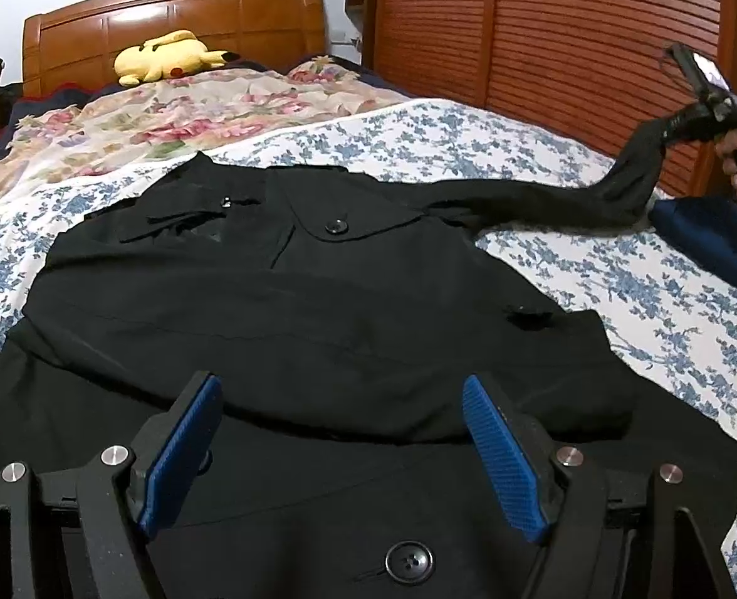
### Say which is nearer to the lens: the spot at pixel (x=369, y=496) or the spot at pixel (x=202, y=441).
the spot at pixel (x=202, y=441)

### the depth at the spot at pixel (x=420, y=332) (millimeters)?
286 millimetres

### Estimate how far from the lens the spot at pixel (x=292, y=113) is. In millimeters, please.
859 millimetres

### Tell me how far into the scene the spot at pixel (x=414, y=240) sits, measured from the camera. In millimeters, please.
380 millimetres

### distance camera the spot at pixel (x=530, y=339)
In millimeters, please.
276 millimetres

